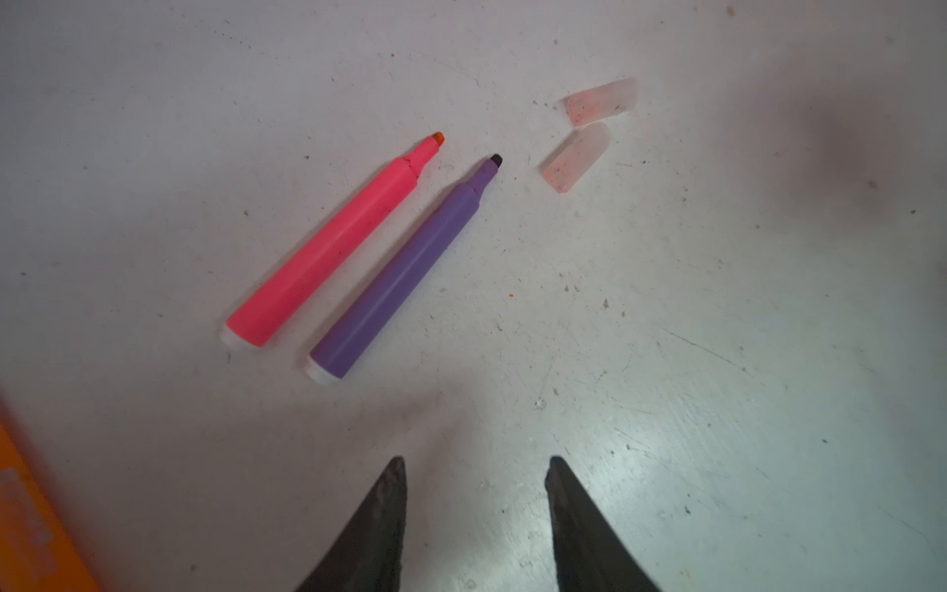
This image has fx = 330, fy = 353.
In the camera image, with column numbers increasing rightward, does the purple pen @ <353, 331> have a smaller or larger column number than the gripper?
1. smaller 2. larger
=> 1
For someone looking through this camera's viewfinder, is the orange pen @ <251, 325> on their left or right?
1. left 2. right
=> 1
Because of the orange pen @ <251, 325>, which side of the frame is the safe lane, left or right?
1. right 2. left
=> 1
